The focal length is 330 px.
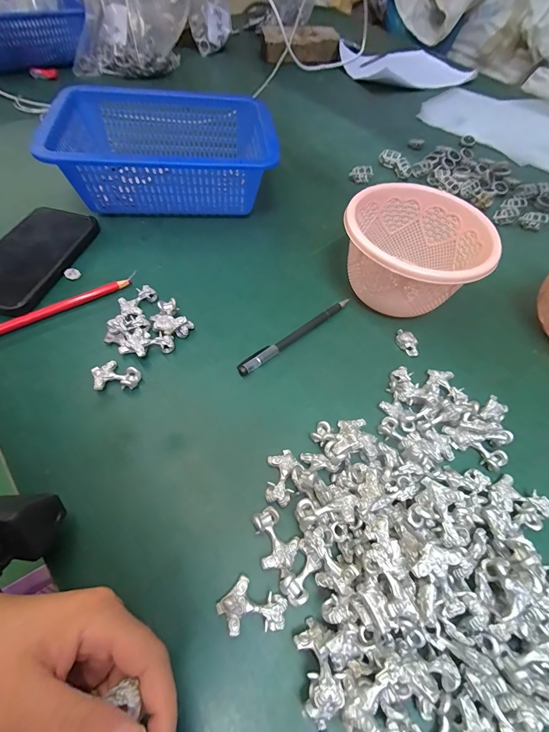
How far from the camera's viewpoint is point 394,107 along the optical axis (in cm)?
66.5

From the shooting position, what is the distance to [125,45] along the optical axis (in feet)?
1.977

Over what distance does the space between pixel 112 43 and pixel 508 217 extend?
28.93 inches

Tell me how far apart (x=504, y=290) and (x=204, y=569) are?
446mm

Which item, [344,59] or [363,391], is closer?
[363,391]

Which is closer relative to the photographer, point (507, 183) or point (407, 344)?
point (407, 344)

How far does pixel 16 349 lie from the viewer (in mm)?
301

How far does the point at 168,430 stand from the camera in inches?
10.87

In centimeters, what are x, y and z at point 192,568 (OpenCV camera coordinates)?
(-5.7, 14.0, 22.6)

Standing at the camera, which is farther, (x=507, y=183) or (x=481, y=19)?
(x=481, y=19)

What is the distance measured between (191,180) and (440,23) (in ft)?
4.883

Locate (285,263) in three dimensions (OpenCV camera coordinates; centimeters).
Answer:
(1.3, -12.6, 40.3)

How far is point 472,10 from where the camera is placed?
120.1cm

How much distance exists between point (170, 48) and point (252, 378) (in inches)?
29.68

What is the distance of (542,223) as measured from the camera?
472 millimetres

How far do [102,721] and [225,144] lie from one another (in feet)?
1.950

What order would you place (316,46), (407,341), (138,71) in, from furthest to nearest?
(316,46) > (138,71) > (407,341)

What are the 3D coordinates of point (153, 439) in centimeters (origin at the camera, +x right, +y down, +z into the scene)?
(-9.9, 6.0, 27.0)

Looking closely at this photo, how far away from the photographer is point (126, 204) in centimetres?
40.6

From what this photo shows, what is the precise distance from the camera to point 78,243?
368 millimetres

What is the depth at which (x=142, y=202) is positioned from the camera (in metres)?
0.400

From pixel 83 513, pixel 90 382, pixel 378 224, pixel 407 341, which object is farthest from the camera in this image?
pixel 378 224

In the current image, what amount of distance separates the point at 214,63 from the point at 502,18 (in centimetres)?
122.1
